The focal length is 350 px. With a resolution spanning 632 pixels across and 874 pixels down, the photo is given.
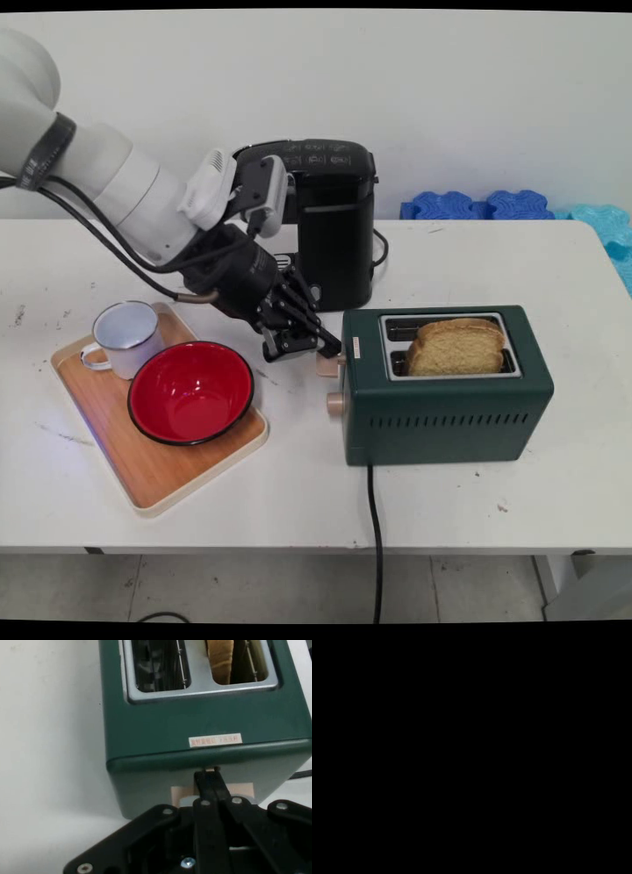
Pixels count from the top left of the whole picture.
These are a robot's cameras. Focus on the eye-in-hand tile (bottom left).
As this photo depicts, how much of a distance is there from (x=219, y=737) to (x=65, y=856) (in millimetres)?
207

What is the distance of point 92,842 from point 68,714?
0.14 metres

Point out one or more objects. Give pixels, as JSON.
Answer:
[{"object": "beige lever", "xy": [237, 790]}]

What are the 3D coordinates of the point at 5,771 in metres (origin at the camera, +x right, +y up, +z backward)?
(-0.156, -0.015, -0.364)

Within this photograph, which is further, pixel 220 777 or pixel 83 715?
pixel 83 715

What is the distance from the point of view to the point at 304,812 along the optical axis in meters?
0.14

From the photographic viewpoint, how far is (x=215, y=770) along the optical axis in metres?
0.21

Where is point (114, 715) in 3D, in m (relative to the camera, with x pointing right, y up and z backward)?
(-0.025, 0.025, -0.210)

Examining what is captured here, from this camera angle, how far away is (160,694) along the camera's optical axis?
0.21 m

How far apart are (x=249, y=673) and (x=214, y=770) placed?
80 mm

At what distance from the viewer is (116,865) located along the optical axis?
110 mm

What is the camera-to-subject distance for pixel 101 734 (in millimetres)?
380

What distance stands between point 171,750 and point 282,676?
0.09 metres

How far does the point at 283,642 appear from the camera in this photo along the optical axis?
0.23 metres

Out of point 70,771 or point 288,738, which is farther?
point 70,771

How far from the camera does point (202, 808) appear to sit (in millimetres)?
143

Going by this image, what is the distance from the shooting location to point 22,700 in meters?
0.40

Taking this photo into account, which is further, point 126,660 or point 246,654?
point 246,654
